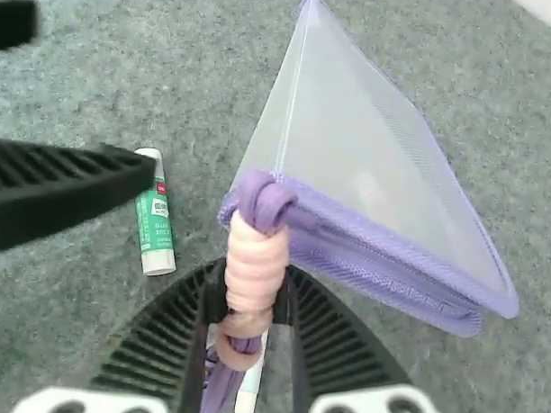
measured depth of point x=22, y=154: 9 cm
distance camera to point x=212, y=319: 11 cm
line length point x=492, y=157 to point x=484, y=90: 6 cm
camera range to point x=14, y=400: 23 cm
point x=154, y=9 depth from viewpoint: 32 cm
